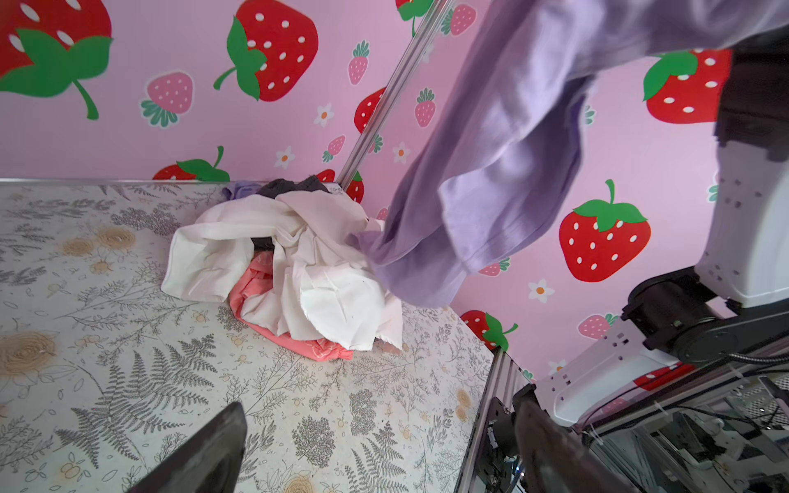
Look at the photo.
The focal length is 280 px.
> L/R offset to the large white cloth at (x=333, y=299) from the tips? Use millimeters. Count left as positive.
64
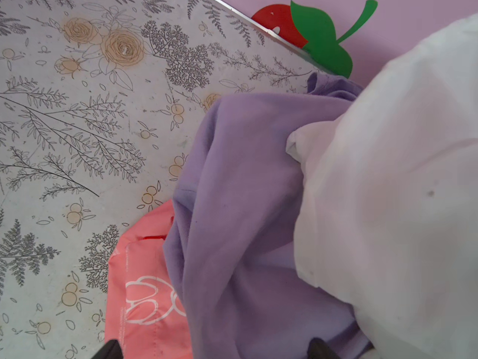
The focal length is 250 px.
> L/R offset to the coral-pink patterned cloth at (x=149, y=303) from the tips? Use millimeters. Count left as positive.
46
